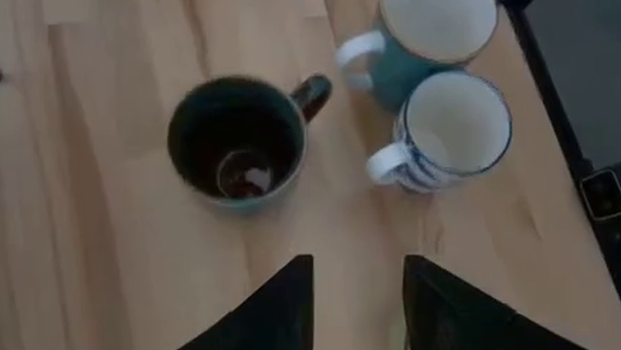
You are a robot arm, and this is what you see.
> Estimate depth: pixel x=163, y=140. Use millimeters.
438mm
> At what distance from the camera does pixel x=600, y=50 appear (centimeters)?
150cm
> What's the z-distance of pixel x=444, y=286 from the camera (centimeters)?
8cm
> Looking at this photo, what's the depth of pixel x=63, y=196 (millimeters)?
416mm
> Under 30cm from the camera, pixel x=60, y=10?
no
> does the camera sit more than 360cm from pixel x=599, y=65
no
